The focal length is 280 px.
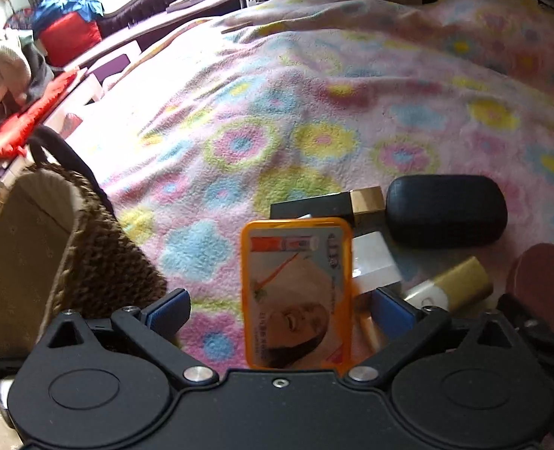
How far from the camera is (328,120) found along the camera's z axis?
247mm

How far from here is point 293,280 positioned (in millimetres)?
132

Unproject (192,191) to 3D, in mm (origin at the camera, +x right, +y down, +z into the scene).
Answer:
(-73, -29, 236)

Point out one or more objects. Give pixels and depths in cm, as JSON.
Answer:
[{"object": "orange box", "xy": [297, 293], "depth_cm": 13.2}, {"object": "woven basket", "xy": [92, 244], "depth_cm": 10.4}, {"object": "white block", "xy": [374, 261], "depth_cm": 15.2}]

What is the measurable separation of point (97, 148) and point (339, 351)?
0.46 m

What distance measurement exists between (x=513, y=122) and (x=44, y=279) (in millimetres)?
466

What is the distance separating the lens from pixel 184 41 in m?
0.55

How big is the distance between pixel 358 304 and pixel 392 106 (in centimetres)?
19.3

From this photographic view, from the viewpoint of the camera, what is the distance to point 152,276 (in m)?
0.16

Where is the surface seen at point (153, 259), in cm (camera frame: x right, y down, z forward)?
(-9.8, 2.7, 20.6)

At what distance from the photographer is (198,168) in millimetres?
249

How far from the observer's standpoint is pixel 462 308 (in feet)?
0.41

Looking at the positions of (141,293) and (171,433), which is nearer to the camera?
(171,433)

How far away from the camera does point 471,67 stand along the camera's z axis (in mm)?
275

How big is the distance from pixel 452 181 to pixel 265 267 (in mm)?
127

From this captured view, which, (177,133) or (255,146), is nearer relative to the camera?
(255,146)

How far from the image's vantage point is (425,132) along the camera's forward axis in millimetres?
210

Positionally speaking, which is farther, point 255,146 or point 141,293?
point 255,146
